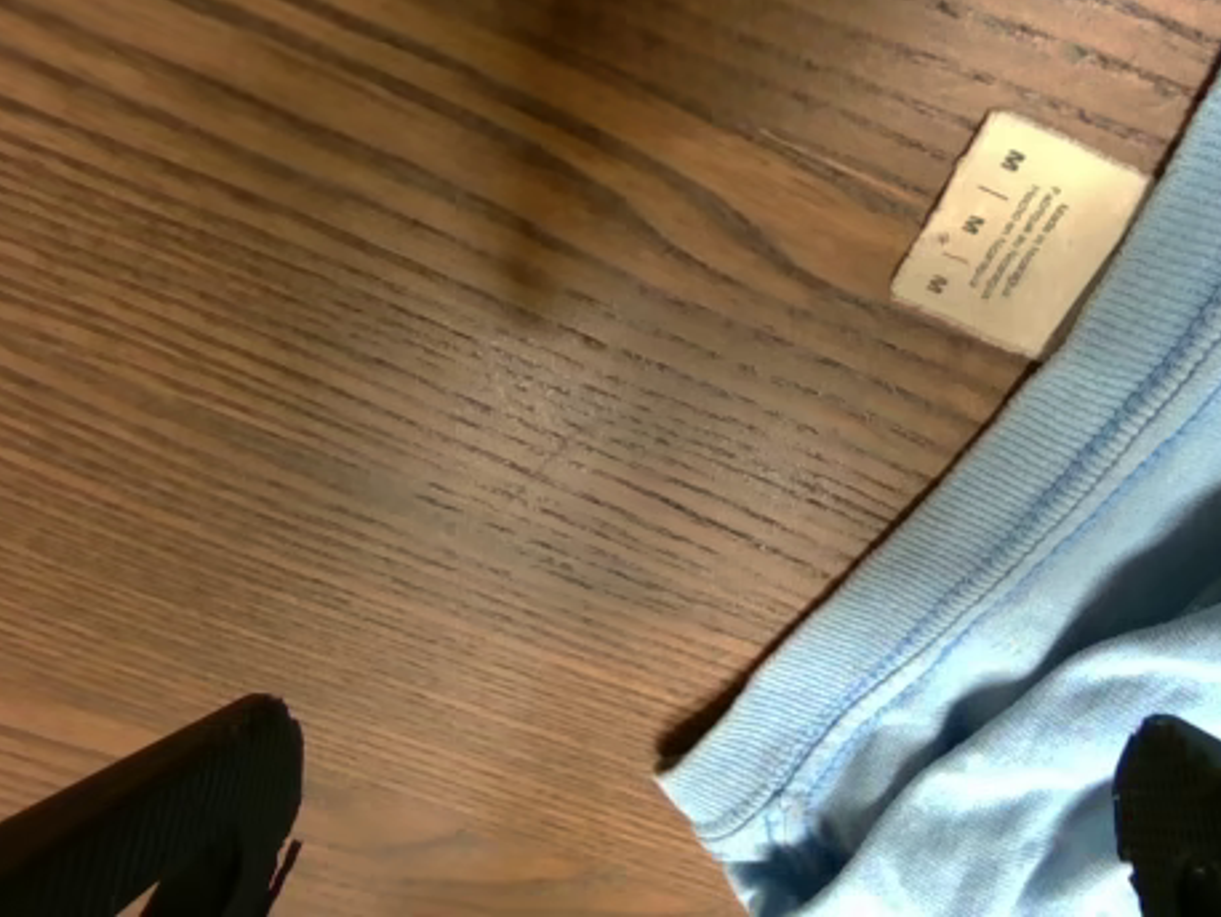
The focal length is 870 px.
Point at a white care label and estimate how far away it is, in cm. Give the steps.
Pixel: (1035, 211)
Edge pixels: (967, 328), (1072, 143)
Size in pixels = sqrt((1072 - 967)^2 + (328 - 143)^2) = 213 px
Physical size ≈ 2.6 cm
Distance from the camera = focal length * physical size / size in pixels = 870 * 2.6 / 213 = 10.6 cm
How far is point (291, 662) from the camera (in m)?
0.165
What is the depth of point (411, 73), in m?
0.105
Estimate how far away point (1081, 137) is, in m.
0.103
